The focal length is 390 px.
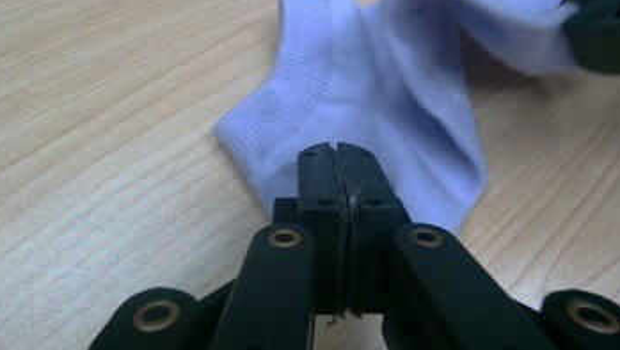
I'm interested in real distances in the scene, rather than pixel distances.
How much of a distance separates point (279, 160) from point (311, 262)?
0.043 metres

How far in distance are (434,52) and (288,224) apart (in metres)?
0.077

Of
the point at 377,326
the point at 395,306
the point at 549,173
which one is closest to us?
the point at 395,306

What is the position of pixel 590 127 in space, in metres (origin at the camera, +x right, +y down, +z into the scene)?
(0.095, -0.016, 0.133)

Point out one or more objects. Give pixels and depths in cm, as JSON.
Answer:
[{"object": "sock", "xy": [382, 86], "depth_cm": 11.5}]

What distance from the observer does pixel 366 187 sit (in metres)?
0.081

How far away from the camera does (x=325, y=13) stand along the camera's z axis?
12.1cm

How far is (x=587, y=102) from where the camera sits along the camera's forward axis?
0.138 meters

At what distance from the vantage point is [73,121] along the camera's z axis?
11.7cm

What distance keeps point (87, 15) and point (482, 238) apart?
6.06 inches

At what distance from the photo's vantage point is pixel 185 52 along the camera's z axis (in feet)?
0.435

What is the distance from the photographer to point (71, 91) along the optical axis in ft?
0.401

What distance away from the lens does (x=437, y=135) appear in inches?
4.22

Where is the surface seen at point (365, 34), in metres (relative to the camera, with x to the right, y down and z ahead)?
(0.017, -0.045, 0.122)

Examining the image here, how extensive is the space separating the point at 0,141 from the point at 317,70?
0.098 metres

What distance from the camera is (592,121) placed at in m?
0.134

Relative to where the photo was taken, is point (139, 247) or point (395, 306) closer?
point (395, 306)

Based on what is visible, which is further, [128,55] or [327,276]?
[128,55]
